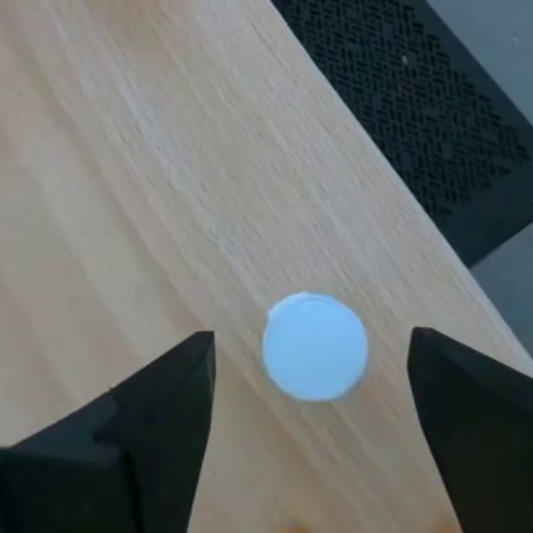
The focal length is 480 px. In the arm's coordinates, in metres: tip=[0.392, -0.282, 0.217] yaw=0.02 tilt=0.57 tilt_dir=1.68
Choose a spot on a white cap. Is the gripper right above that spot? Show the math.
White cap: pixel (314, 348)
Spot straight below the gripper: (315, 351)
Offset right in the image ≈ 0.000 m
Offset up in the image ≈ 0.000 m
Image right, in the arm's axes = (cos(yaw), sin(yaw)) = (cos(0.02), sin(0.02)) = (1.000, 0.020)
Image up, in the arm's axes = (-sin(yaw), cos(yaw)) = (-0.020, 1.000)
Move = offset right × image right + offset up × image up = 0.000 × (1.000, 0.020) + 0.000 × (-0.020, 1.000) = (0.000, 0.000) m
Target = tip + move = (0.392, -0.282) + (0.000, 0.000) = (0.392, -0.282) m
Length of the move = √(0.000² + 0.000²) = 0.000 m
Lined up (within 0.02 m)? 0.000 < 0.02, so yes
